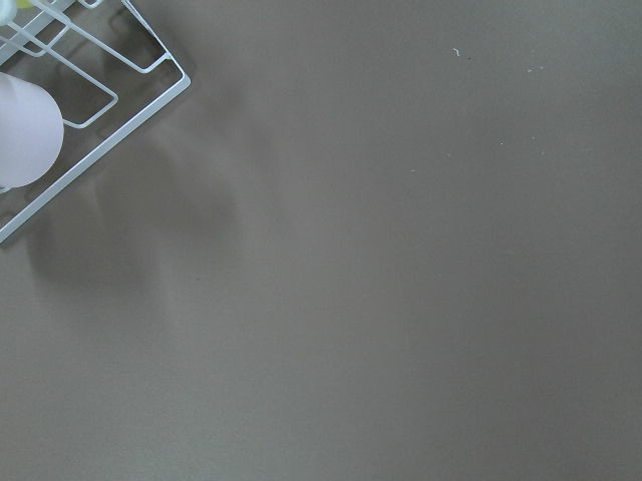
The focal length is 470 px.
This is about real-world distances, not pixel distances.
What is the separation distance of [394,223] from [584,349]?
0.591 feet

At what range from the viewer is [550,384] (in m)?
0.372

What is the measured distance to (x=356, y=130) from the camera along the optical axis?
1.290 feet

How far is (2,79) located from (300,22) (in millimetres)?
230

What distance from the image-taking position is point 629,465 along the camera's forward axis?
36.4cm

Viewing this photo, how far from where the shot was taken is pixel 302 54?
40.0 centimetres

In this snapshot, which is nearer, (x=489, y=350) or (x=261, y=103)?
(x=489, y=350)

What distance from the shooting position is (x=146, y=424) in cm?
39.6

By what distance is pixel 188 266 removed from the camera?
1.311 feet

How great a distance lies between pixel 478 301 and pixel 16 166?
0.350 m

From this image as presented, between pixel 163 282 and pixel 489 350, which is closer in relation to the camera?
pixel 489 350

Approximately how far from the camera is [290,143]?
397mm

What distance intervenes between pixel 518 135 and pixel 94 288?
38.1 centimetres

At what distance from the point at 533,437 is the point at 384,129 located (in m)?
0.276

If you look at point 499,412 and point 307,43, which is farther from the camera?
point 307,43

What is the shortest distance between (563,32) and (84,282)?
45.6 centimetres

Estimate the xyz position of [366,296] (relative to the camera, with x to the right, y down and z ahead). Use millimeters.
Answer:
(37, 44, 386)

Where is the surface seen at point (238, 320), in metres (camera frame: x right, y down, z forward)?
(-0.070, 0.065, 0.394)

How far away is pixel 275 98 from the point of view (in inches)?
15.74

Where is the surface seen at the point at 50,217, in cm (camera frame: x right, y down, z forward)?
(-23.9, -2.2, 41.1)

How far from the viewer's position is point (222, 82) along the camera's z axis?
40.4 cm
